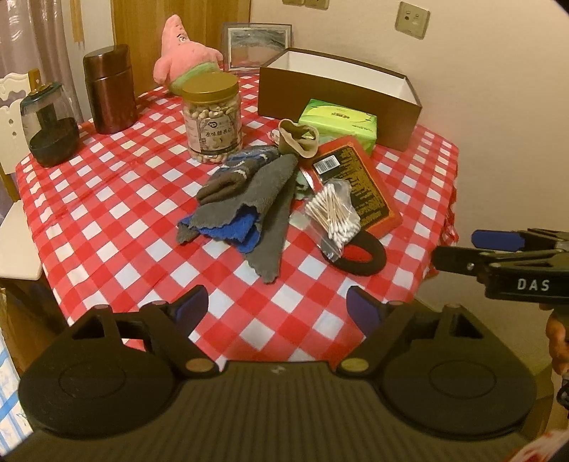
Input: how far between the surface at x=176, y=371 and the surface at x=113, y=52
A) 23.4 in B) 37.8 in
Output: A
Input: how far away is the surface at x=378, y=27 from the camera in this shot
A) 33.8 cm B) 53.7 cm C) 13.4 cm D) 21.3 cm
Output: B
